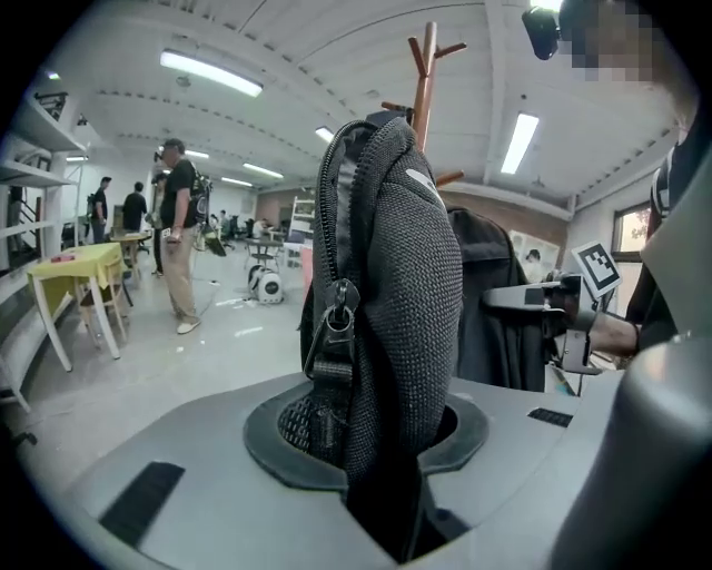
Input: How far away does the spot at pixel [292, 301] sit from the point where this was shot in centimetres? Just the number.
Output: 235
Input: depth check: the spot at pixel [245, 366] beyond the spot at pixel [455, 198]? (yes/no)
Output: no
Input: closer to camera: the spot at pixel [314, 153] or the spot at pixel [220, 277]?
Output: spot at pixel [220, 277]
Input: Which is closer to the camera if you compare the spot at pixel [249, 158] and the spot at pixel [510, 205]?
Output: spot at pixel [510, 205]
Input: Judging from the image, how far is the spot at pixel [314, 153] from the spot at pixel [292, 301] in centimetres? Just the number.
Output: 349
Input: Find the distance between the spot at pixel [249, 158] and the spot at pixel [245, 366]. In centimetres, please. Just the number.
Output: 555
